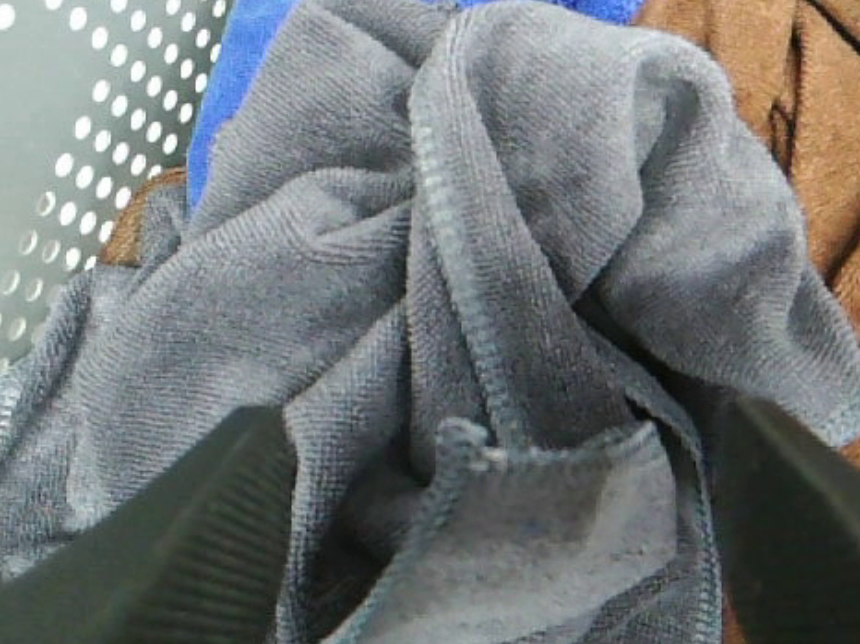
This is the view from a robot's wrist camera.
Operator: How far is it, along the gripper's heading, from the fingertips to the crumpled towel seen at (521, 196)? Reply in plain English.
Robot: In the gripper's forward direction, the gap from the tips to the crumpled towel seen at (521, 196) measures 74 mm.
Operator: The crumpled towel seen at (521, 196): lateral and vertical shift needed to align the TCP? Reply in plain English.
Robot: To center the crumpled towel seen at (521, 196) on the tool axis, the gripper moves 6 mm to the right and 13 mm up.
